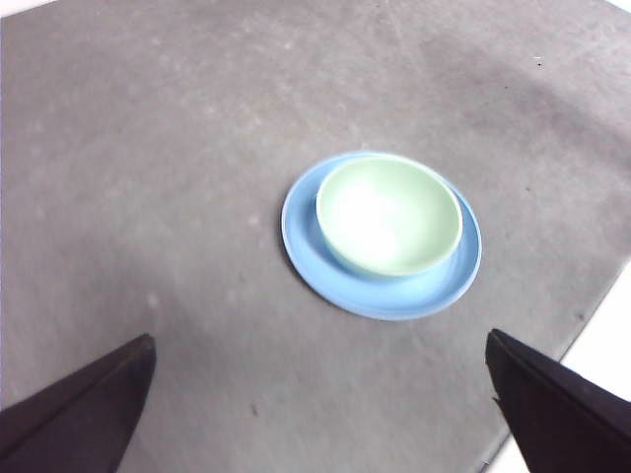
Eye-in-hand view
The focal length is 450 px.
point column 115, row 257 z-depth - 42.4 cm
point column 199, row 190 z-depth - 47.7 cm
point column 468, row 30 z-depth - 70.1 cm
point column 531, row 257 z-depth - 47.3 cm
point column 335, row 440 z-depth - 35.3 cm
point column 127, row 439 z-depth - 10.9 cm
